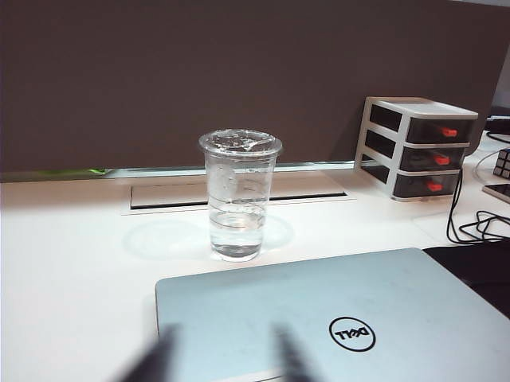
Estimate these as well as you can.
Scanning the image right to left, which of the closed laptop at (343, 319) or the cup at (240, 195) would the arm reach last? Answer: The cup.
Viewing this image upside down (turned, not mirrored), which side of the closed laptop at (343, 319) is the cup at (240, 195) on, right or left? Answer: Right.
